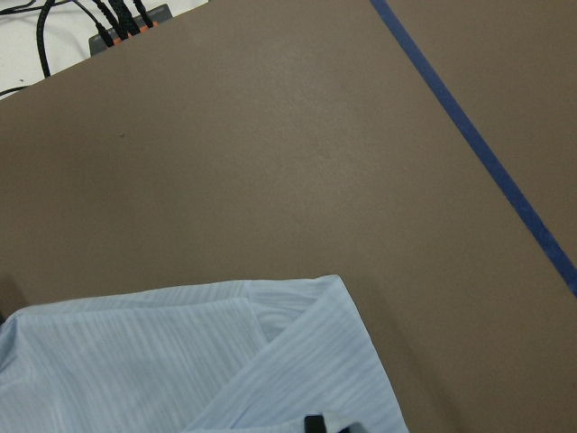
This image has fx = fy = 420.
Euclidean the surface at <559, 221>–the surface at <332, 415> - 18 cm.
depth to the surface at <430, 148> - 28 cm.
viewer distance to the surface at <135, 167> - 30 cm.
